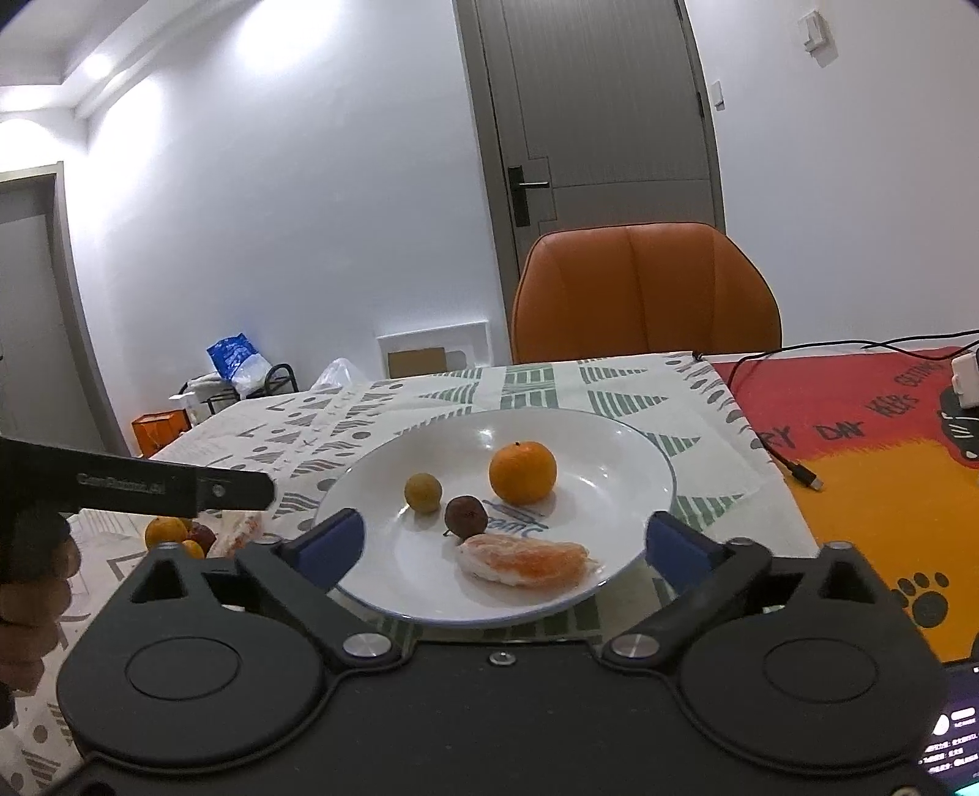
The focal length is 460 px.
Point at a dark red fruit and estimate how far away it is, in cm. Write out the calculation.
Pixel: (466, 514)
Opposite edges: (445, 525), (485, 508)
Apparent span = √((485 - 445)² + (525 - 508)²) = 43 px
Actual span ≈ 2.6 cm
Distance = focal length · actual span / apparent span = 460 · 2.6 / 43 = 27.8 cm
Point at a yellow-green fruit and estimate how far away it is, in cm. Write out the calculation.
Pixel: (423, 491)
Opposite edges: (419, 514), (426, 473)
Apparent span = √((426 - 419)² + (514 - 473)²) = 42 px
Actual span ≈ 2.8 cm
Distance = focal length · actual span / apparent span = 460 · 2.8 / 42 = 30.7 cm
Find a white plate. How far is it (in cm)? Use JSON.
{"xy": [636, 460], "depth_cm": 26.8}
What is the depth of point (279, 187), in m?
1.64
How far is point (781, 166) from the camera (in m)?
0.98
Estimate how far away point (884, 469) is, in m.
0.25
